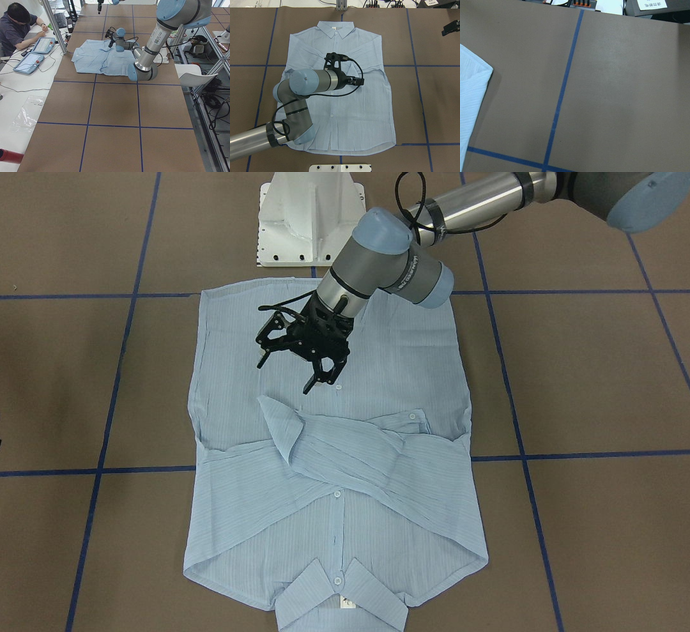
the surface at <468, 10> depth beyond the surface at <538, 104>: 8.1 cm.
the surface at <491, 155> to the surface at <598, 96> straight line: 26.9 cm.
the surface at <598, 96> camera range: 38.4 cm.
